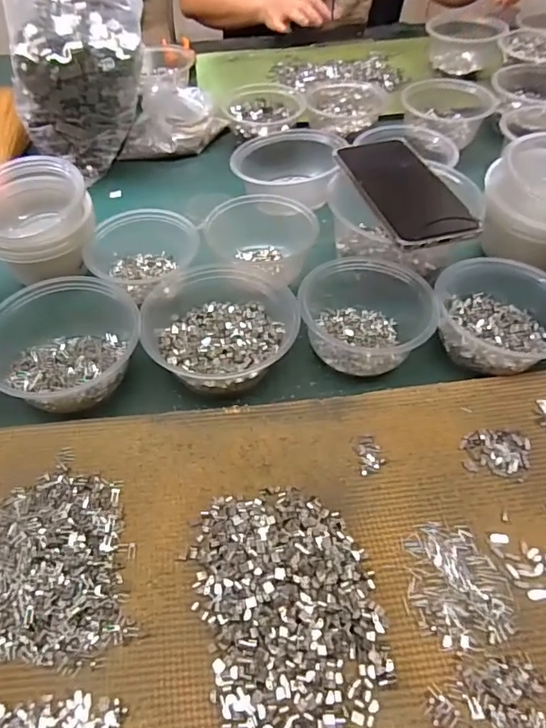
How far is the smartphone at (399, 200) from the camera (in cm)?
47.2
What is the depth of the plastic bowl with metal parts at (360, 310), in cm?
44.8
